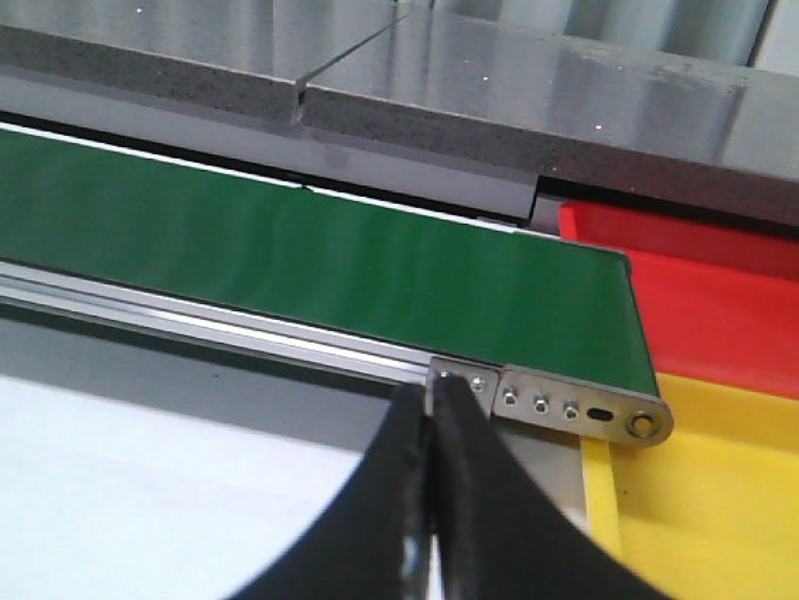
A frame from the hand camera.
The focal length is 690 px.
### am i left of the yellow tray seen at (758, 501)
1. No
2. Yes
2

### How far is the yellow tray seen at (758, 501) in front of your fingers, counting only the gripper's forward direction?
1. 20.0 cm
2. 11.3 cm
1

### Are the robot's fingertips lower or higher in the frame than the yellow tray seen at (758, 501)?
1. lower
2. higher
2

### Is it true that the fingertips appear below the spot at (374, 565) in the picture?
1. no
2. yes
1

